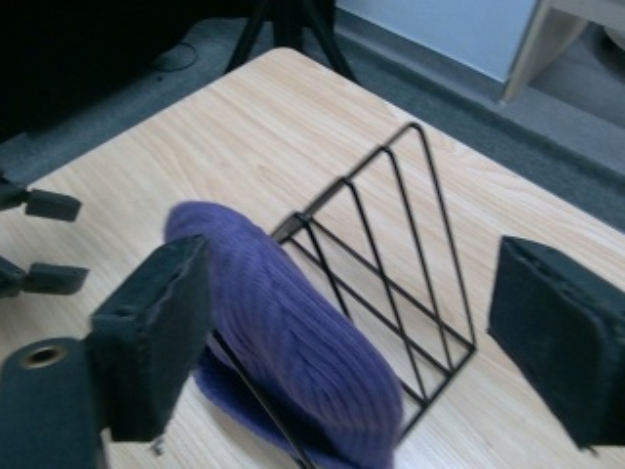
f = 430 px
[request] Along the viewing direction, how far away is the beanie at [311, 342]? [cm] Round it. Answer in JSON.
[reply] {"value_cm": 19}
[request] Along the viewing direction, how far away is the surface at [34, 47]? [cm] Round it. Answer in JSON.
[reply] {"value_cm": 125}
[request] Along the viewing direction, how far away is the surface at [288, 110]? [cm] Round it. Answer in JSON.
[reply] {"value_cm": 52}
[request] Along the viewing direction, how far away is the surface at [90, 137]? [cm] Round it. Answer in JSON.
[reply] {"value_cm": 141}
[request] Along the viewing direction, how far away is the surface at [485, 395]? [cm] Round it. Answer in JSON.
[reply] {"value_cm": 32}
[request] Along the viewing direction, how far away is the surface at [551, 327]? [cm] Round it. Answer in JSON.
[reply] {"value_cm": 8}
